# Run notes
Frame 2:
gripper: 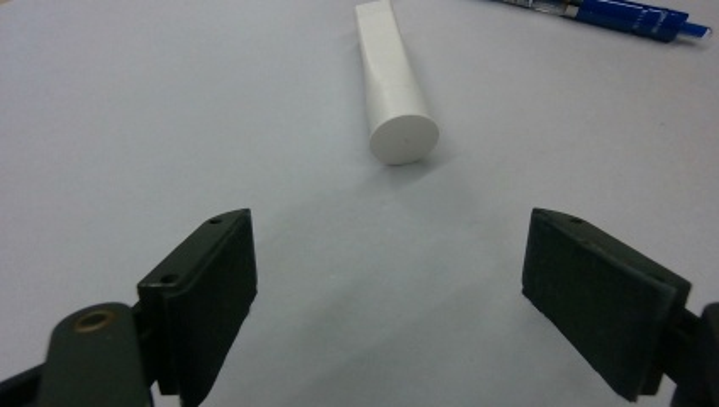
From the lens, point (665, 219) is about 13 cm away.
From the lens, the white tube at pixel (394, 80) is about 15 cm away.
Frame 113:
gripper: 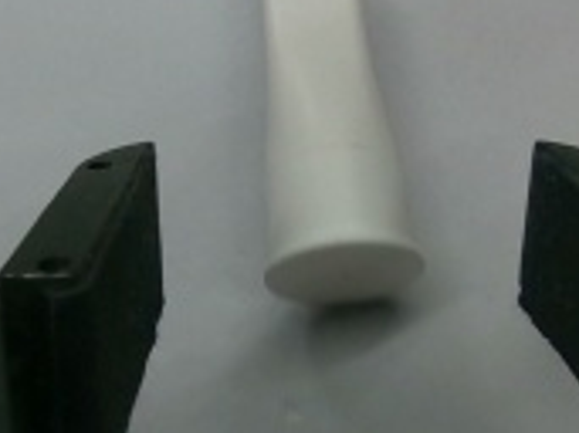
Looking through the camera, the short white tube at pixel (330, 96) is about 13 cm away.
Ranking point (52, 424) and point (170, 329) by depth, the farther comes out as point (170, 329).
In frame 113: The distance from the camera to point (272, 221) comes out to 12 cm.
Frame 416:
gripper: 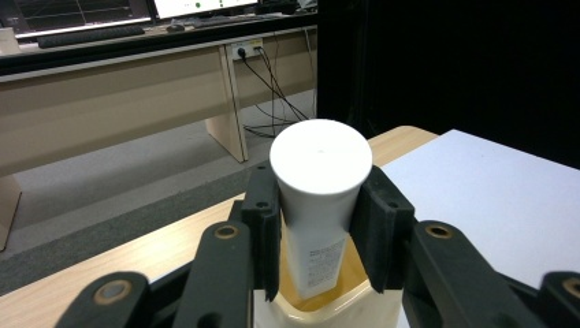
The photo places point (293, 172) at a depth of 8 cm.
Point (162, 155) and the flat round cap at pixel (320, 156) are 213 cm apart.
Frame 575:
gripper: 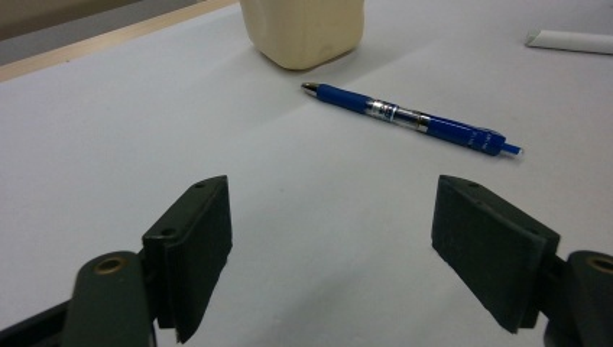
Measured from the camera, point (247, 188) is 19 cm away.
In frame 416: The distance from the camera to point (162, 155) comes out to 202 cm.
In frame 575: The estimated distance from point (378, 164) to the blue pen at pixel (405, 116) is 4 cm.
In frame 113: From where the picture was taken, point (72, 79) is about 16 cm away.
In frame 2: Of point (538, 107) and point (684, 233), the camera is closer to point (684, 233).
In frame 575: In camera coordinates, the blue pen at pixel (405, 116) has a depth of 20 cm.
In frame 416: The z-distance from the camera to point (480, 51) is 93 cm.
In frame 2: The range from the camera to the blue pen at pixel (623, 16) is 17 cm.
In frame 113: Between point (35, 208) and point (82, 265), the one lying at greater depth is point (35, 208).
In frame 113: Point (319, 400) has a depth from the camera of 13 cm.
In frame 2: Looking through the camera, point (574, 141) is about 15 cm away.
